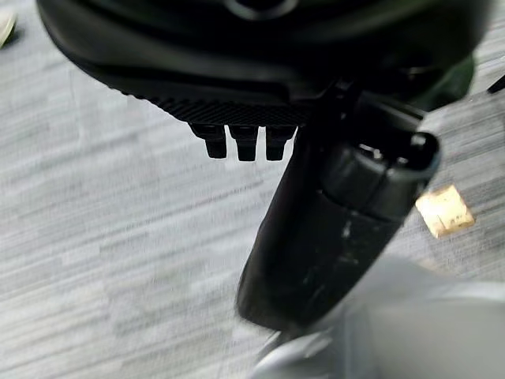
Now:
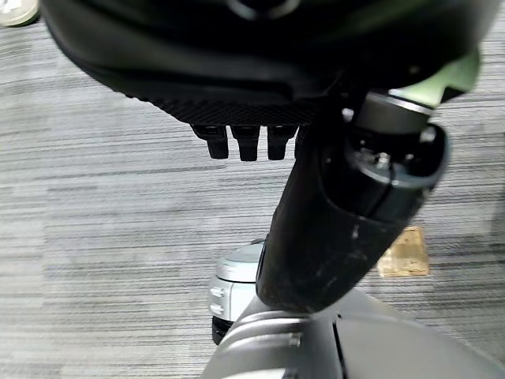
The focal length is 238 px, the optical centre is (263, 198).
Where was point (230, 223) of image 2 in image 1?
hidden
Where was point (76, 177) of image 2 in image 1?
[125, 229]
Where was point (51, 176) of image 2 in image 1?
[100, 235]
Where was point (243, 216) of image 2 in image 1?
hidden
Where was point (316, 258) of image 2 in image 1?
on the gripper
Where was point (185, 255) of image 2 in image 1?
hidden
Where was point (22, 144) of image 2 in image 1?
[62, 214]
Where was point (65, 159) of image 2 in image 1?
[110, 215]
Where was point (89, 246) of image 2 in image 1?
[156, 291]
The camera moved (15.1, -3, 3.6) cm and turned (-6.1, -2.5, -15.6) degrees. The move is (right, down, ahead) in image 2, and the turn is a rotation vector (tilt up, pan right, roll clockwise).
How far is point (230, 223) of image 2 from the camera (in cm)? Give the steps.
In image 1: hidden, so can't triangulate
Estimated depth ≈ 60.1 cm
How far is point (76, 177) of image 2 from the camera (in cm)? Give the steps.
In image 1: (125, 229)
Lens distortion: small
Corrected for the turn = (125, 229) rotated by (6.1, 2.5, 15.6) degrees = (139, 168)
Parallax in x = 139 − 76 = 63 px
Pixels from centre = 139 − 263 = -124 px
Depth = (focal length × move right − pixels from centre × move ahead) ÷ parallax = (238 × 15.1 − (-124) × 3.6) ÷ 63 = (3593.8 − (-446.4)) ÷ 63 = 4040.2 ÷ 63 = 64.1 cm
